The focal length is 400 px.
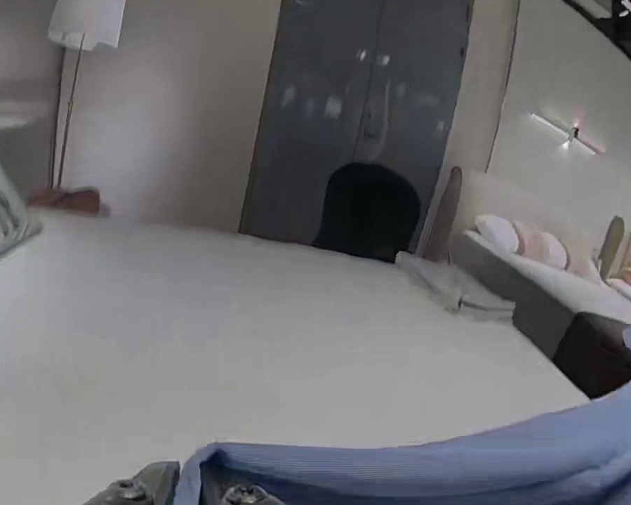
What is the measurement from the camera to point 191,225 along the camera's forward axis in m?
2.742

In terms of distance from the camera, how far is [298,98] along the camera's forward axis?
104.66 inches

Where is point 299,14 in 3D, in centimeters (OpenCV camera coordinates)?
(-1.0, -161.6, 246.2)

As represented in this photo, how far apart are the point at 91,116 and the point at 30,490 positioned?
261.3 cm

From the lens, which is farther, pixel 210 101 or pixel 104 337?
pixel 210 101

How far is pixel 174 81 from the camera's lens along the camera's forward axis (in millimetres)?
2381

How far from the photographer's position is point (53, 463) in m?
0.316

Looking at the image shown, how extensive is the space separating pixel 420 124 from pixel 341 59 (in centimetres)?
76.5

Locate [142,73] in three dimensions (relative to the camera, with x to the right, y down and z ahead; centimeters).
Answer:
(-105.0, -121.7, 230.3)

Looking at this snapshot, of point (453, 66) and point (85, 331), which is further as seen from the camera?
point (453, 66)

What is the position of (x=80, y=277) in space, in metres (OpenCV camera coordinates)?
(-0.478, 0.043, 0.717)

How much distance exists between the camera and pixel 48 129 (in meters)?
2.048

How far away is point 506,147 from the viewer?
3.181m

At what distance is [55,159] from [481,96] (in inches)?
125.72

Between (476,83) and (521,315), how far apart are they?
1.823 meters

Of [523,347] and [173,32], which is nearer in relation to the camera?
[523,347]

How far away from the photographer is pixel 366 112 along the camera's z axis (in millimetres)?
2819

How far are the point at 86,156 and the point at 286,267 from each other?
80.77 inches

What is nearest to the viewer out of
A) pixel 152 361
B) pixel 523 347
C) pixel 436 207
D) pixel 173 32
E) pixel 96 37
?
pixel 152 361

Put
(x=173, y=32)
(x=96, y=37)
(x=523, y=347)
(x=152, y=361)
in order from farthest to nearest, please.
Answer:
(x=173, y=32) → (x=96, y=37) → (x=523, y=347) → (x=152, y=361)

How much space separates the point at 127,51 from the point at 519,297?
2870mm

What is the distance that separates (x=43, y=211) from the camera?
1022 mm

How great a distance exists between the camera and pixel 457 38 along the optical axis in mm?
2786
